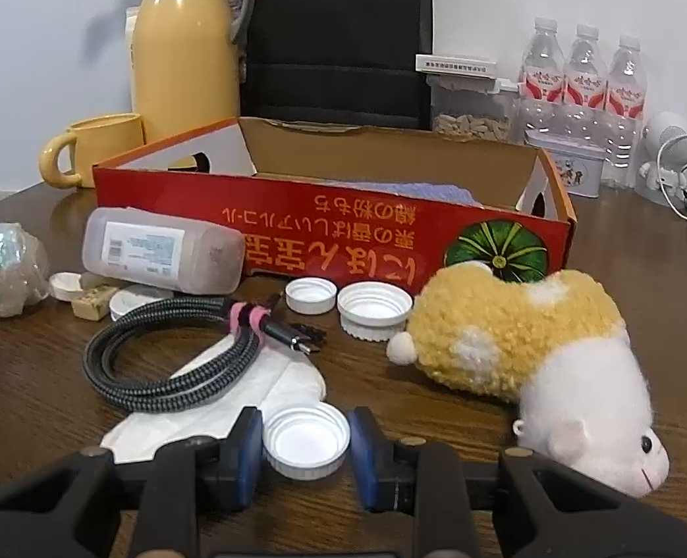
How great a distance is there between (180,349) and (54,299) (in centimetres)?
11.5

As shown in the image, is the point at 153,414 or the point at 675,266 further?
the point at 675,266

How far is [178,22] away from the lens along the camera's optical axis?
508 mm

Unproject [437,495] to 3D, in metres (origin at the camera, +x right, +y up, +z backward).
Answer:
(0.016, -0.036, -0.075)

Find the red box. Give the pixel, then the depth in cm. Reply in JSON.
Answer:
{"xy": [338, 230], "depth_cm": 28.6}

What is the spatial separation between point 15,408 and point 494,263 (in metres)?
0.26

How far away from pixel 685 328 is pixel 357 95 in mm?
492

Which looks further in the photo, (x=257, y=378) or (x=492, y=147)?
(x=492, y=147)

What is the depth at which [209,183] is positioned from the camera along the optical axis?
297 millimetres

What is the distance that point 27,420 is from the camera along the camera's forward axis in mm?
187

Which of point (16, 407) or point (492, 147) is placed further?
point (492, 147)

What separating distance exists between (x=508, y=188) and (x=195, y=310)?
0.33 m

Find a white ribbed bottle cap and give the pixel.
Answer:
(306, 441)

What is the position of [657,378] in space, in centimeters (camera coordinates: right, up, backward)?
(18.3, -5.4, -23.7)

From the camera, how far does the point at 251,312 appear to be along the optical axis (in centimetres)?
23.2

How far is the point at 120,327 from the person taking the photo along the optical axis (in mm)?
244

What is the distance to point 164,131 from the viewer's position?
0.56 metres

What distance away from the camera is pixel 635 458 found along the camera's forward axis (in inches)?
5.46

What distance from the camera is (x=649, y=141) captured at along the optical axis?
1.907ft
